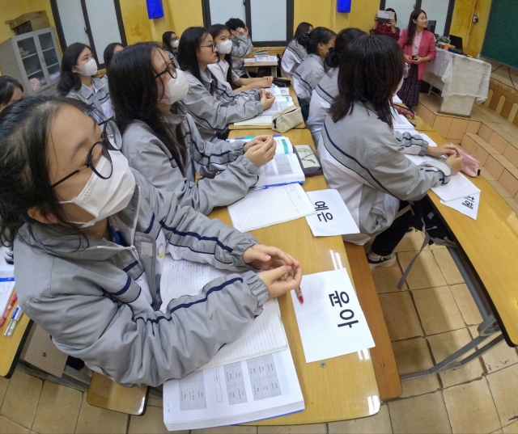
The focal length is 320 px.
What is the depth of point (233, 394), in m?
0.727
